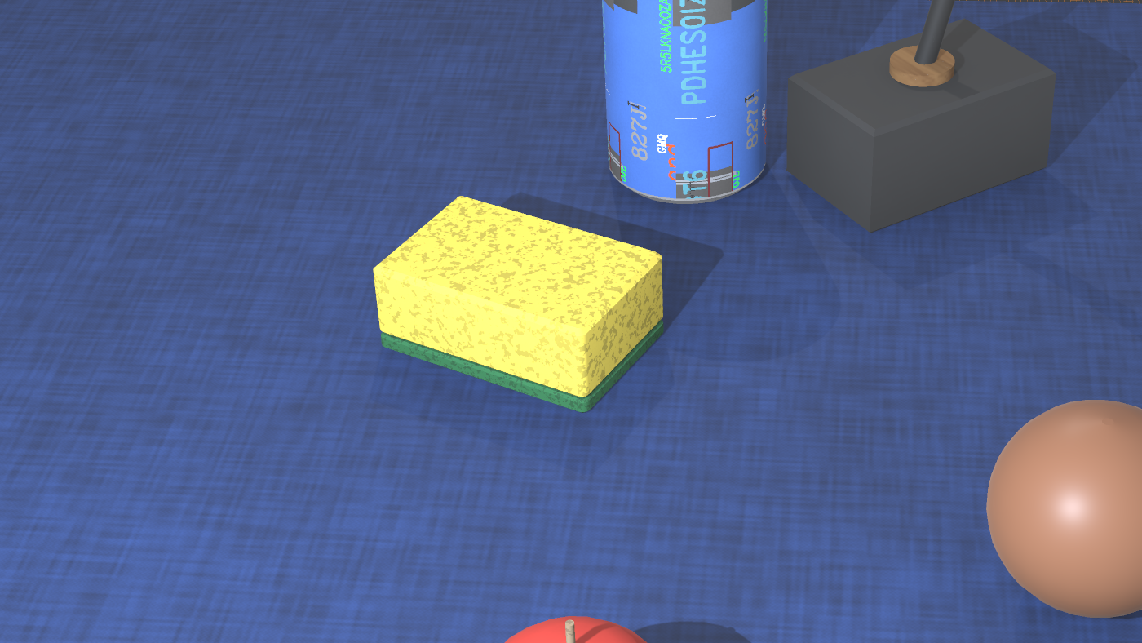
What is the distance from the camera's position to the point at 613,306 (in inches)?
29.69

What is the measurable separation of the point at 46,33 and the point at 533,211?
0.298 m

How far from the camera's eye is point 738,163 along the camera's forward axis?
0.865 m

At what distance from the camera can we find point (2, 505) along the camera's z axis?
0.732 meters

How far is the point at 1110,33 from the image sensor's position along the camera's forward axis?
3.209 ft

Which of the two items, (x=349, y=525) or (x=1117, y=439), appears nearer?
(x=1117, y=439)

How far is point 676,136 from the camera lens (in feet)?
2.789

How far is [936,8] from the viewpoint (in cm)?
84.2

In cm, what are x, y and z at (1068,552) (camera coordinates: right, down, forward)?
(14.6, 6.8, 62.7)

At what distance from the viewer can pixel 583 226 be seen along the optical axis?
0.862 m

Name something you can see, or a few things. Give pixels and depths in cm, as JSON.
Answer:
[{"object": "sponge", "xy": [520, 302], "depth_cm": 75.5}]

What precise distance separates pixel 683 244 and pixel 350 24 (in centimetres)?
25.5

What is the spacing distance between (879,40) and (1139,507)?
40.6 centimetres

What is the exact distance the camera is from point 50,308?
2.724 feet

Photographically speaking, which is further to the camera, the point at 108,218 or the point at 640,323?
the point at 108,218

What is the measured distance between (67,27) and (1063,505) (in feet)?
1.952

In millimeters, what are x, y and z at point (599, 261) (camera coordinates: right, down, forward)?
(11, -22, 774)

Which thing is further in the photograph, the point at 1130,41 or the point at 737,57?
the point at 1130,41
